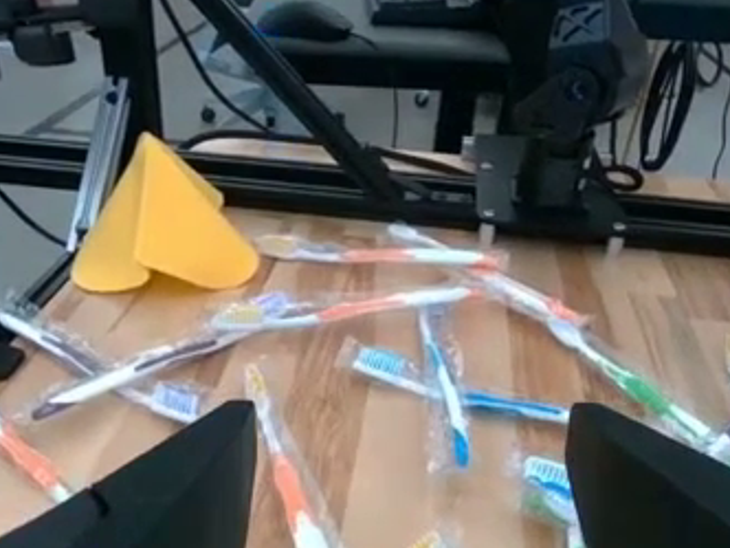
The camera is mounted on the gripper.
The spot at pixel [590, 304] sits 0.528 metres from the camera.
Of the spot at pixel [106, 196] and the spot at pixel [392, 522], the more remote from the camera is the spot at pixel [106, 196].
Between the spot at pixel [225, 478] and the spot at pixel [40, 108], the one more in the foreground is the spot at pixel [225, 478].
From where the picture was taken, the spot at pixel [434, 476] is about 0.368 metres away.
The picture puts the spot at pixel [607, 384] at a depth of 0.445 metres.
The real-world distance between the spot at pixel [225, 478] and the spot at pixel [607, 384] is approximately 0.399 metres.
